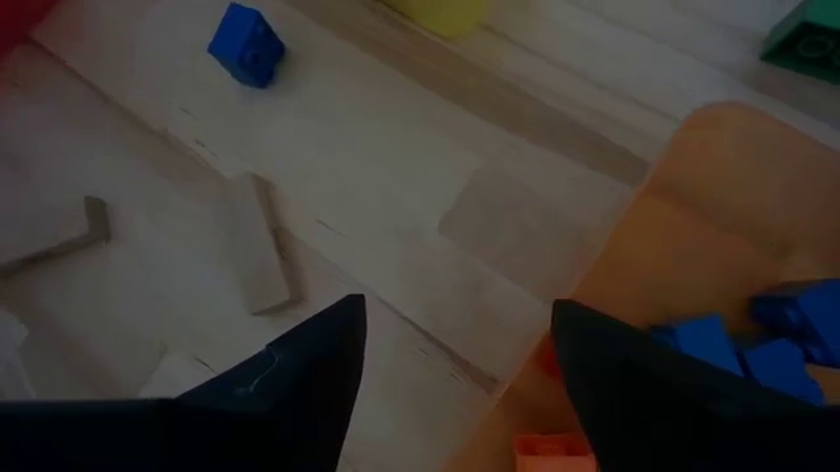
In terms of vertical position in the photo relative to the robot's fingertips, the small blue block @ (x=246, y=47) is further up.
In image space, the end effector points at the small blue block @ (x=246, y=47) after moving up.
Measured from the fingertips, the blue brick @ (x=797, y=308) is 15.8 centimeters away.
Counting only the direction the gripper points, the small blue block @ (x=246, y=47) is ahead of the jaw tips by 15.6 centimeters.
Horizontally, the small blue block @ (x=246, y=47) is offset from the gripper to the left.
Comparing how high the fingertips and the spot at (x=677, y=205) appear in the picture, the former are lower.
